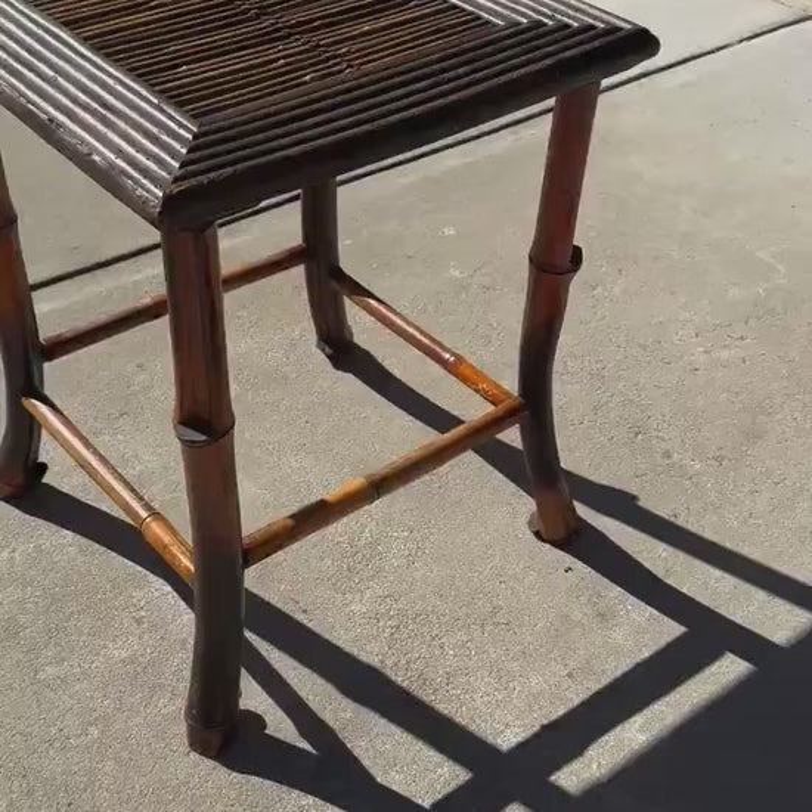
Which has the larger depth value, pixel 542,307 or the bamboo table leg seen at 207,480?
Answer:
Farther: pixel 542,307
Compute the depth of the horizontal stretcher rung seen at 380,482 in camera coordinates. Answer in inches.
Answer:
About 65.4 inches from the camera.
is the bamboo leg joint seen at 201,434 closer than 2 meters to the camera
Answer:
yes
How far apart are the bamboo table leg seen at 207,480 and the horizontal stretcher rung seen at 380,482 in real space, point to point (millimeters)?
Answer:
Around 190 millimeters, point to point.
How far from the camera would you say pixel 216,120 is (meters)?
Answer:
It's roughly 1.388 meters from the lens.
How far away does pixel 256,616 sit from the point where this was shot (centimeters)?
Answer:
Its depth is about 179.5 centimeters.
